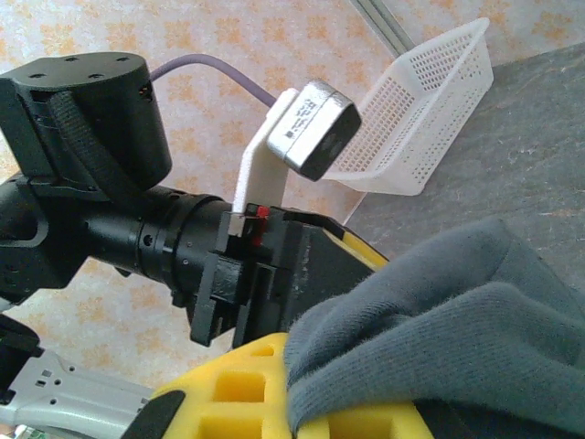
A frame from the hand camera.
How far off is the surface at (398, 127) from whoever took this picture?
approx. 80.4 cm
Tell which is farther away: the surface at (281, 68) or the surface at (77, 207).
the surface at (281, 68)
How far is the surface at (344, 363) from me, looking through this camera?
approx. 6.1 cm
camera to the surface at (169, 37) distance pls
approx. 63.4 cm
Distance of the surface at (507, 353) from the lens?
approx. 6.4 cm
